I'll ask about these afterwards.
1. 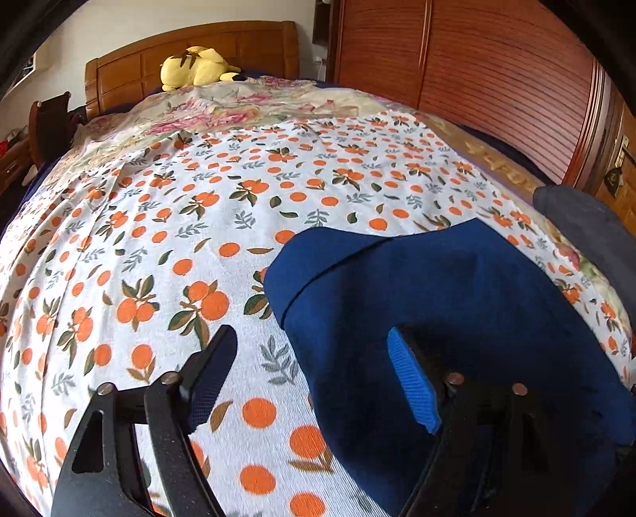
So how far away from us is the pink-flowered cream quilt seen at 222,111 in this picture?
63.8 cm
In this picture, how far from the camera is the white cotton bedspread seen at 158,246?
21.7 cm
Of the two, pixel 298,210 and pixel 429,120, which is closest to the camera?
pixel 298,210
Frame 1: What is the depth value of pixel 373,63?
86.6 cm
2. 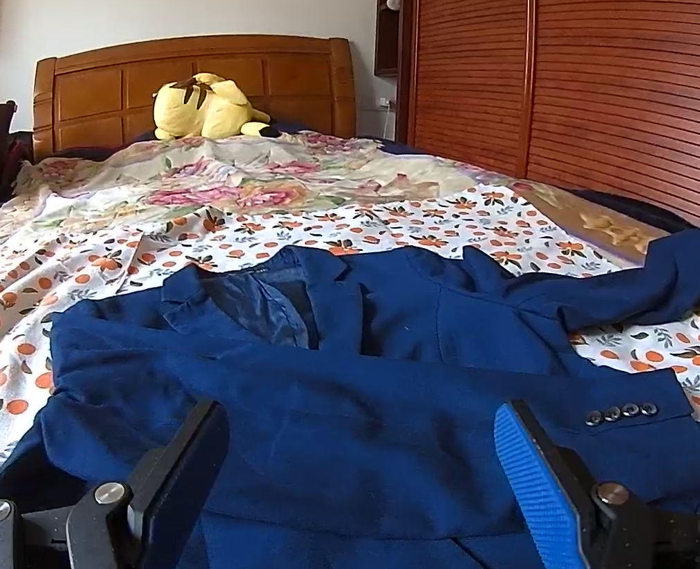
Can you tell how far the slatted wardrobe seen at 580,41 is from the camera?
83.3 cm
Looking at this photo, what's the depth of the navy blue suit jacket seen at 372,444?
24.6 cm
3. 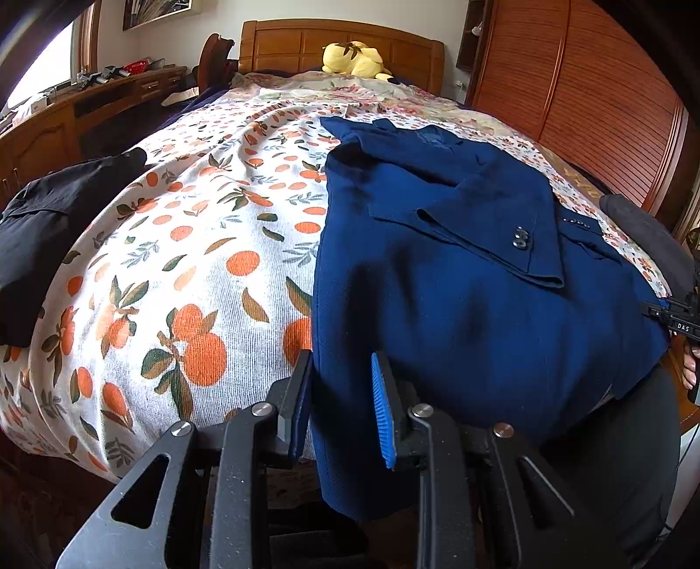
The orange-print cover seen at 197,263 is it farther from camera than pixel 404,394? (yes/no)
yes
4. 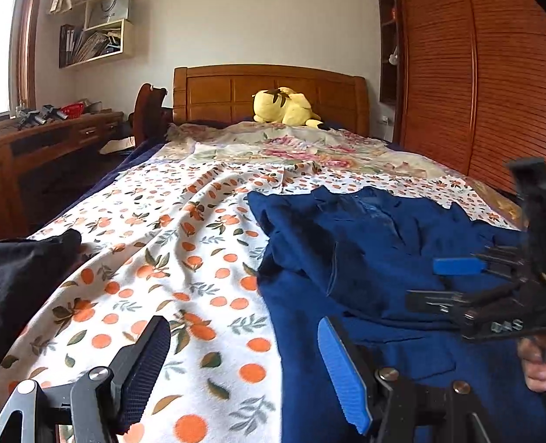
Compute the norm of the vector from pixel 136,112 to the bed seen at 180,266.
104.6 cm
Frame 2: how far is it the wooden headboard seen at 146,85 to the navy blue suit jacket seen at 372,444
176.4 cm
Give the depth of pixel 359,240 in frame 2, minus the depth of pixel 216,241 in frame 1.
40.2 cm
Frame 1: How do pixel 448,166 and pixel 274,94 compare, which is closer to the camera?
pixel 448,166
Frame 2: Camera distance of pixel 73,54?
132.3 cm
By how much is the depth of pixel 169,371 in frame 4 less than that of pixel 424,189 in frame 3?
10.5 cm
